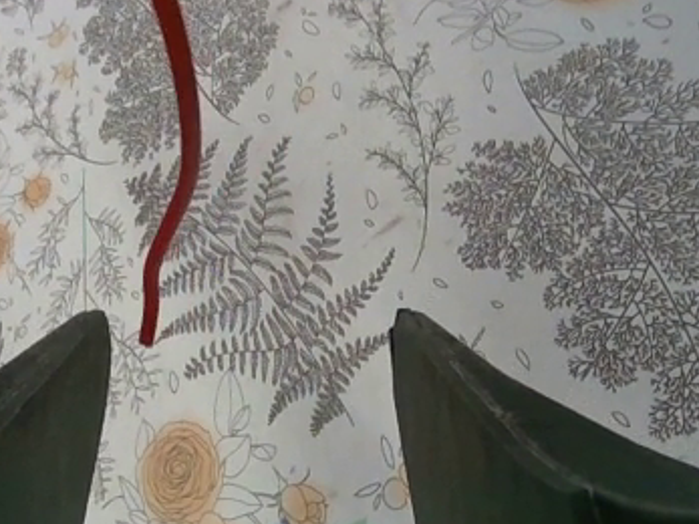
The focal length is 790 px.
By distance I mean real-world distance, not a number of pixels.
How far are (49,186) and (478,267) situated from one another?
23.1 cm

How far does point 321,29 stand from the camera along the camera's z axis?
0.332m

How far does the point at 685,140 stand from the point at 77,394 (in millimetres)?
205

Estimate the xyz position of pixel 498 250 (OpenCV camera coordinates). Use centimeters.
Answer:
(4.9, -0.4, 27.1)

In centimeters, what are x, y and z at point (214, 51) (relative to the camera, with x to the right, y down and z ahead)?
(-6.3, -9.8, 35.9)

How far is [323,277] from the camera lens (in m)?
0.300

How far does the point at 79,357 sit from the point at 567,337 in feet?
0.565

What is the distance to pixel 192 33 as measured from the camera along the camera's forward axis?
36.9 centimetres

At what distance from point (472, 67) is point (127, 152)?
0.169m

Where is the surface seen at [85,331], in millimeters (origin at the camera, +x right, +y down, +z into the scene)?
(-43, 11, 126)

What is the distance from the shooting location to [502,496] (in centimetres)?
8.6

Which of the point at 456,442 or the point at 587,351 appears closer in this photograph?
the point at 456,442

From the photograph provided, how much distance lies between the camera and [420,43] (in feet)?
1.007

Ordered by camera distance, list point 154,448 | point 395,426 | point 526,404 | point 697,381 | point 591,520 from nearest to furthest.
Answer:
point 591,520 → point 526,404 → point 697,381 → point 395,426 → point 154,448

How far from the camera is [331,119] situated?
1.039 ft

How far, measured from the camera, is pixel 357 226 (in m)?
0.298

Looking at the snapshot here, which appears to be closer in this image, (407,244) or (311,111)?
(407,244)

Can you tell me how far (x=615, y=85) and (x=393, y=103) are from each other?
8.0 centimetres

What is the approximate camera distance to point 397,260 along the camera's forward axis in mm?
287

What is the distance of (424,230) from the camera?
0.937 feet

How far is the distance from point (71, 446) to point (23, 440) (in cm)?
2.4

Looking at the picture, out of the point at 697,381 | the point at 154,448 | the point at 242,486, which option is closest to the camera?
the point at 697,381

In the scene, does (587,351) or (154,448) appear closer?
(587,351)
